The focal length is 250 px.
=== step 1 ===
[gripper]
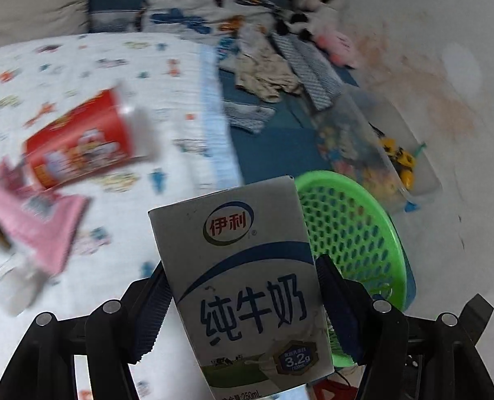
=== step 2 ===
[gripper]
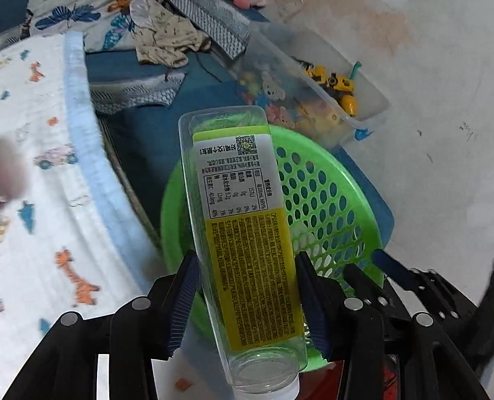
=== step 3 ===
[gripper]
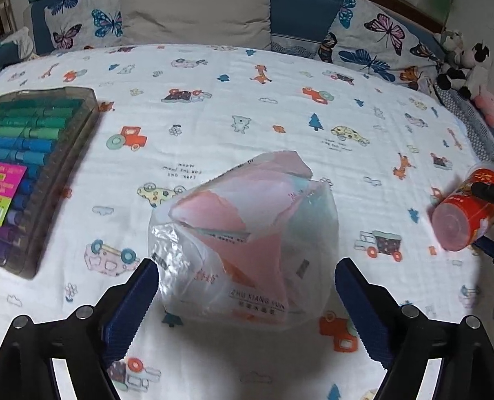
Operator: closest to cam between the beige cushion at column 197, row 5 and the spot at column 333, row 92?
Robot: spot at column 333, row 92
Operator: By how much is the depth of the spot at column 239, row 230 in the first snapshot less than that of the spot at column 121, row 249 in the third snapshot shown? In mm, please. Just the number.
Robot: 80
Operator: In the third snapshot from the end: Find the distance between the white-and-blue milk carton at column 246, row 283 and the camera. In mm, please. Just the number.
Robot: 97
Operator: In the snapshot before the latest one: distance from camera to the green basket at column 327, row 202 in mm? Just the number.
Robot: 349
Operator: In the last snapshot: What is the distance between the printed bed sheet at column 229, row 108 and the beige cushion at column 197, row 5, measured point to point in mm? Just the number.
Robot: 749
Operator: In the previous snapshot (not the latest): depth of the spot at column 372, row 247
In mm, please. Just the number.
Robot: 296
